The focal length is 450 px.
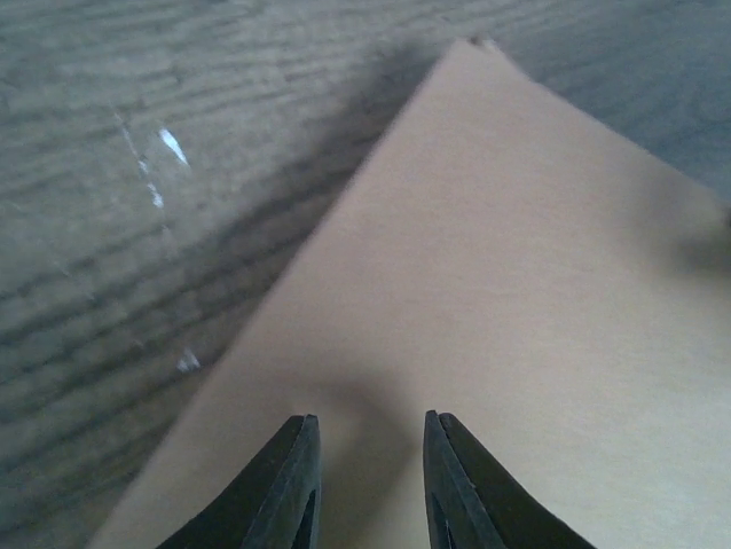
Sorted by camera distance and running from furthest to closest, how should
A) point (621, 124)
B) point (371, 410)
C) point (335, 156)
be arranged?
point (621, 124) → point (335, 156) → point (371, 410)

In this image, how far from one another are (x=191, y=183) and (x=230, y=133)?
0.020 m

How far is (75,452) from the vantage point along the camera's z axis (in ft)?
0.381

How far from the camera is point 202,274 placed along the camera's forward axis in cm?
13.2

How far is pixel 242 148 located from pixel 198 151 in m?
0.013

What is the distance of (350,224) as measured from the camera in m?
0.114

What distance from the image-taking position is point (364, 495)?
0.101m

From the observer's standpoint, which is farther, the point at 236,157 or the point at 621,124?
the point at 621,124

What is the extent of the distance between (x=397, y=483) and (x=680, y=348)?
3.44 inches

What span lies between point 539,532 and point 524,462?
0.062 metres

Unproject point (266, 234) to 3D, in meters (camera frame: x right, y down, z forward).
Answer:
(-0.031, -0.012, 0.140)

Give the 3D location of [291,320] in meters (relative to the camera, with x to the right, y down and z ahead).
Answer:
(-0.017, 0.011, 0.107)

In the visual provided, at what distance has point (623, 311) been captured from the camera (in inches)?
4.81

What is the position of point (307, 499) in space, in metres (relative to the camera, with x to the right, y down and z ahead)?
(-0.011, 0.043, 0.086)

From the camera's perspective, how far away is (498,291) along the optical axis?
11.6 cm

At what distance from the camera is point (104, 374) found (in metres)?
0.121

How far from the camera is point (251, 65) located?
14.5cm

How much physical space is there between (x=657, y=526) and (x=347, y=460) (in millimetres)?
80

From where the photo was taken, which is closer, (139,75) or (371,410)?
(371,410)

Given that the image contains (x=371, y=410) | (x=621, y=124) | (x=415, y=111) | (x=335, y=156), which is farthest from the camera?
(x=621, y=124)

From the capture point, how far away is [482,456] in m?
0.070

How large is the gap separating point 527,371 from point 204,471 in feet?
0.264

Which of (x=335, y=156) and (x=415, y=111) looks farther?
(x=335, y=156)
